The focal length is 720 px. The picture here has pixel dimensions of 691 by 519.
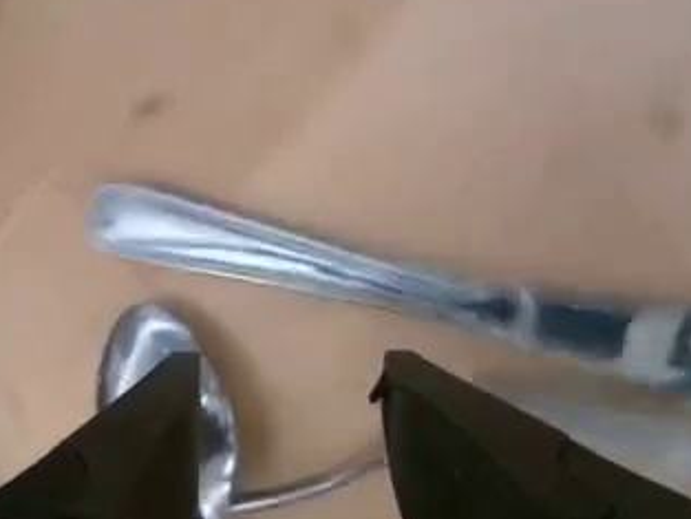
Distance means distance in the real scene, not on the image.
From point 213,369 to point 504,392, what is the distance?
71 millimetres

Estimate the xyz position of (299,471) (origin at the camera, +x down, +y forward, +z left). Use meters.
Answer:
(0.054, 0.184, 0.012)

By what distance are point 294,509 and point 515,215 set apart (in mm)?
92

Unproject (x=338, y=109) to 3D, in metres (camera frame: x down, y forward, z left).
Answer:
(-0.035, 0.170, 0.002)

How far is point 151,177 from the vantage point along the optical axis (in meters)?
0.183

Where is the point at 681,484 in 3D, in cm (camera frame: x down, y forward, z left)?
(4.8, 16.4, -7.0)

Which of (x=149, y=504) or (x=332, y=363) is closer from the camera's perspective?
(x=149, y=504)

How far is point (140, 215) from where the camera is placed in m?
0.181

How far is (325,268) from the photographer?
173 millimetres

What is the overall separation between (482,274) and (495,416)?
0.084m

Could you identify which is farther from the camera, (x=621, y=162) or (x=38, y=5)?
(x=38, y=5)

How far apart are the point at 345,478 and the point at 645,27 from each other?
0.120 metres

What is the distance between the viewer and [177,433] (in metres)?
0.080

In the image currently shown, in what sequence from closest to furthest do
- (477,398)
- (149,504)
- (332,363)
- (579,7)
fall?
1. (149,504)
2. (477,398)
3. (579,7)
4. (332,363)

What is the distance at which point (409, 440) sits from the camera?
0.337ft

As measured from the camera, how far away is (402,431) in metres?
0.107

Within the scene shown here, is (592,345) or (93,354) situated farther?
(93,354)

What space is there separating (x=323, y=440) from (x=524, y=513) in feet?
0.375

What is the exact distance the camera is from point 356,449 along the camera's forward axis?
0.179m

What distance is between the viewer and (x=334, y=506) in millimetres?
183

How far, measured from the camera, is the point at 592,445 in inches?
6.57

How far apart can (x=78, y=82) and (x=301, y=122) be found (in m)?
0.064

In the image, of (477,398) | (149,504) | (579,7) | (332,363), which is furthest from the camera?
(332,363)
